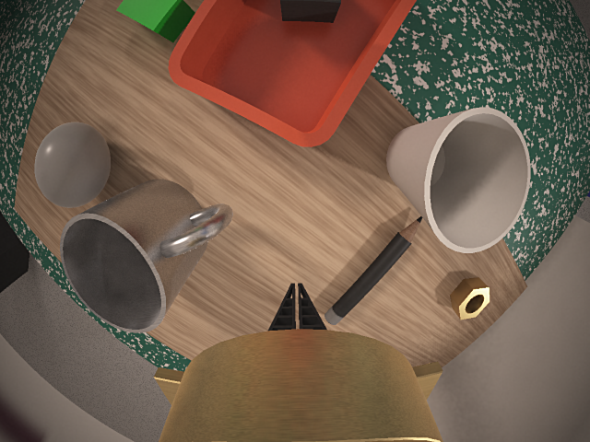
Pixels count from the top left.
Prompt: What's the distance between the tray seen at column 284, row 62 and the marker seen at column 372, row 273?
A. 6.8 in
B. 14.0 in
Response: A. 6.8 in

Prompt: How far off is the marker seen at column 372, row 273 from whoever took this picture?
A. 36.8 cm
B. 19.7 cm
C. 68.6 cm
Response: B. 19.7 cm

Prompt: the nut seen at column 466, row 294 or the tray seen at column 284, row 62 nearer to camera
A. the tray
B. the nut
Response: A. the tray

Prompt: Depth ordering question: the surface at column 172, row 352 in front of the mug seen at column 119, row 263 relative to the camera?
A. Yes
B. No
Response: B. No

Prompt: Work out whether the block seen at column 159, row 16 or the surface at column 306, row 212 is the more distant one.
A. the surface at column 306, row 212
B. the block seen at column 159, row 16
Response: A. the surface at column 306, row 212

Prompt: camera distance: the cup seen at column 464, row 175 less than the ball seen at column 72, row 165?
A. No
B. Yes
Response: A. No

